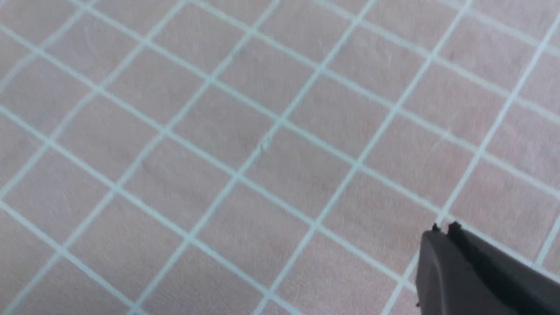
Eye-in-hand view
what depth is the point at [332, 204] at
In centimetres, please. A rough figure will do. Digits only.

20

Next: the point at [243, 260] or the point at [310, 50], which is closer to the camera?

point at [243, 260]

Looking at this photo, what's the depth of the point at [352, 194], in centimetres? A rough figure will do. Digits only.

20

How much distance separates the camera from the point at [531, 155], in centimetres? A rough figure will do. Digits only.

20

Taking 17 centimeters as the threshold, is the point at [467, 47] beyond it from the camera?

yes

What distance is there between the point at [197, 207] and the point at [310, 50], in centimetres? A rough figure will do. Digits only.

11

